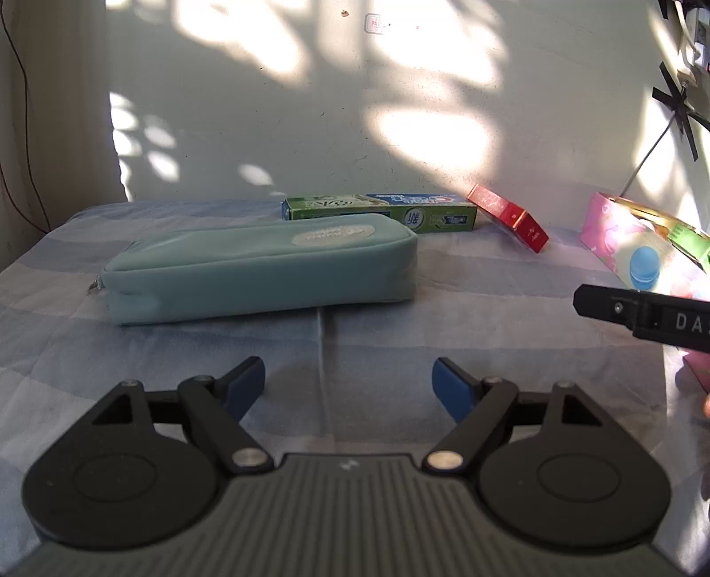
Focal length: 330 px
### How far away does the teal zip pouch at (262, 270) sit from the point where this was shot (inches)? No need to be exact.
In camera coordinates, the teal zip pouch at (262, 270) has a depth of 7 inches.

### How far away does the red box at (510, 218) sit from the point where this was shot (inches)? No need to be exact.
In camera coordinates, the red box at (510, 218) has a depth of 11 inches.

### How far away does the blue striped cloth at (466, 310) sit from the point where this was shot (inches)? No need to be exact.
In camera coordinates, the blue striped cloth at (466, 310) has a depth of 9 inches.

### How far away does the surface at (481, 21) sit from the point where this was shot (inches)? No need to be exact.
In camera coordinates, the surface at (481, 21) has a depth of 10 inches.

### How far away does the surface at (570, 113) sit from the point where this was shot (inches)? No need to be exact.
In camera coordinates, the surface at (570, 113) has a depth of 12 inches.

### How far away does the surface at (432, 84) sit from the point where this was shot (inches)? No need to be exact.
In camera coordinates, the surface at (432, 84) has a depth of 12 inches.

